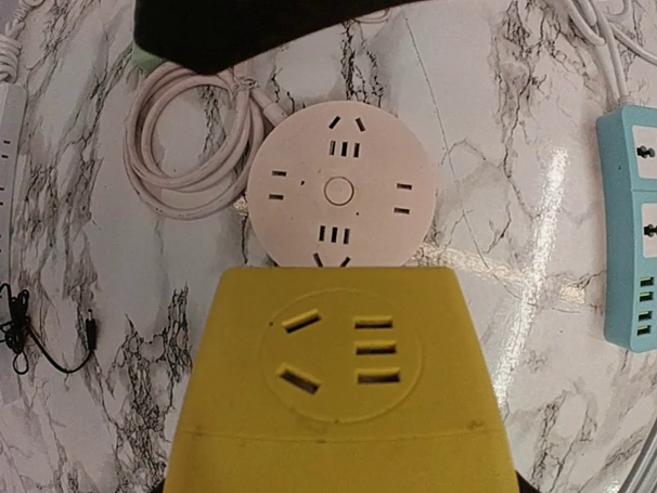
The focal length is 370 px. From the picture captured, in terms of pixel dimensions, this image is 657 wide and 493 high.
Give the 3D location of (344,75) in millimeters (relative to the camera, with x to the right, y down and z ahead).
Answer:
(10, -108, 214)

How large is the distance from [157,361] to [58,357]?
113 millimetres

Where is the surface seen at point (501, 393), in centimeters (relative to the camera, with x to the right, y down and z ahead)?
(11.3, 9.6, 20.8)

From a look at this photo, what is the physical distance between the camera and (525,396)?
8.13 inches

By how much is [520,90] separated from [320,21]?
211 mm

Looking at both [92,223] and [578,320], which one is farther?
[92,223]

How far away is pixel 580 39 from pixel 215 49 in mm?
275

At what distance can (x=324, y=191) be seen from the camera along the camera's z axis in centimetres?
18.8

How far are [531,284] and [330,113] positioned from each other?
159mm

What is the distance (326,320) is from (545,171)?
7.83 inches

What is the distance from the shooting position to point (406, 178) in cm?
18.4

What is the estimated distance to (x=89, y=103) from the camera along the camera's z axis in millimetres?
237

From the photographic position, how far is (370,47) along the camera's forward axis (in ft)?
0.695

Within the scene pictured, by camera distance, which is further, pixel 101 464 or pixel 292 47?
pixel 101 464

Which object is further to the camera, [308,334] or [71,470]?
[71,470]

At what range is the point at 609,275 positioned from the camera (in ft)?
0.633

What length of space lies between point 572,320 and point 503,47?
0.617 ft

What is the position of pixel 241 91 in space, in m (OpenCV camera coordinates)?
(-0.052, -0.092, 0.201)

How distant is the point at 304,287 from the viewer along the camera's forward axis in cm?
8.0

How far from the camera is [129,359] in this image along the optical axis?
0.238m

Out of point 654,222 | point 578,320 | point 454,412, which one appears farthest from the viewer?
point 578,320

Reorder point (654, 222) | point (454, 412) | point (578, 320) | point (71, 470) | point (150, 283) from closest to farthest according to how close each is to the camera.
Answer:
point (454, 412) < point (654, 222) < point (578, 320) < point (150, 283) < point (71, 470)

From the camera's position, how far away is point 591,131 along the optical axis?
19.6 cm
